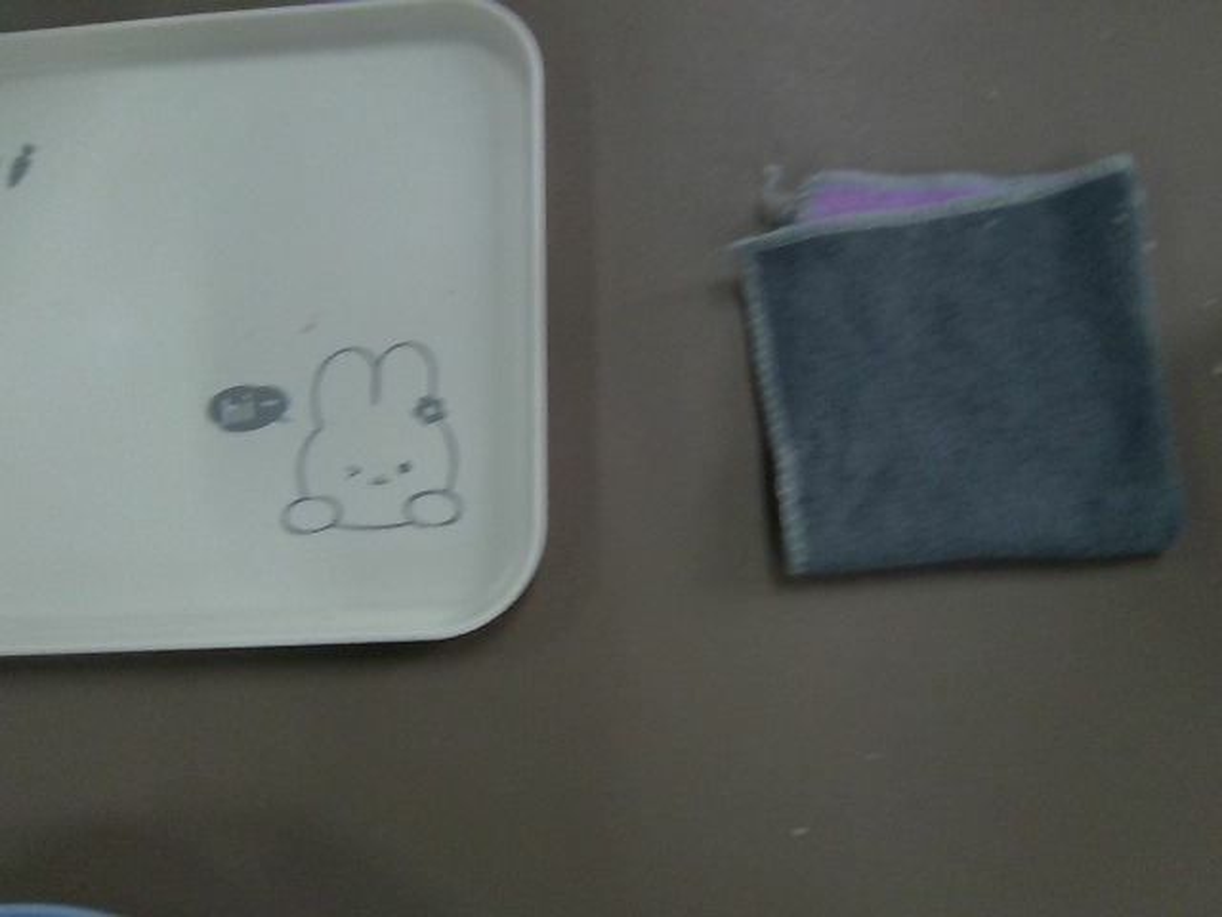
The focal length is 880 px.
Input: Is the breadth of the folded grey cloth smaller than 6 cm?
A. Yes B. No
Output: B. No
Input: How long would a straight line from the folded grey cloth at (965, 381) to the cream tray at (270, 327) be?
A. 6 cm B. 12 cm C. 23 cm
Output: C. 23 cm
